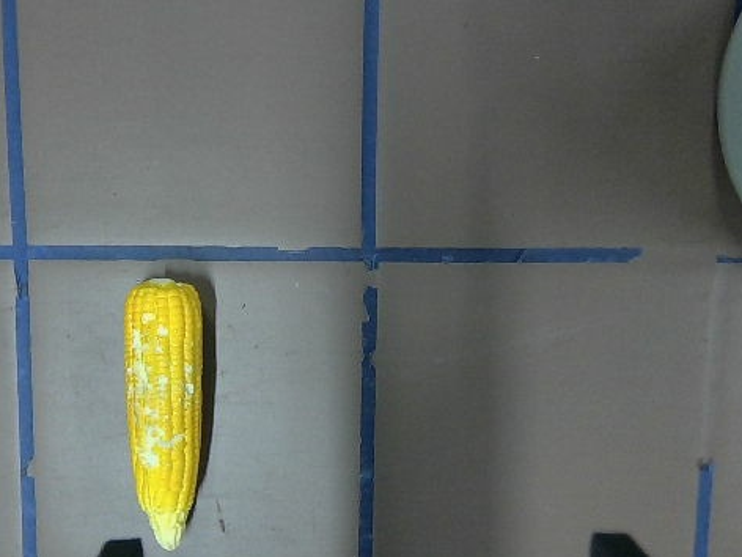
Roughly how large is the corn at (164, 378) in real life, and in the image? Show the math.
Actual span ≈ 18.8 cm
Endpoints: (162, 279), (168, 549)
Apparent span = √((168 − 162)² + (549 − 279)²) = 270 px
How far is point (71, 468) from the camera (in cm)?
51.2
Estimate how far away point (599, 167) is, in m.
0.484
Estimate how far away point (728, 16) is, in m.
0.472
